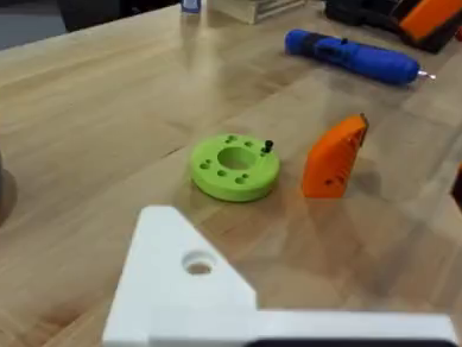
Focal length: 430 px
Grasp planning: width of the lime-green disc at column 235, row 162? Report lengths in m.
0.086

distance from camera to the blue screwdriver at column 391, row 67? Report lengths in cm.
62.6

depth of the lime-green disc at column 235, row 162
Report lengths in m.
0.449

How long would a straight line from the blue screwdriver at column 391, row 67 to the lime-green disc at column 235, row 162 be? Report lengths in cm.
31.2

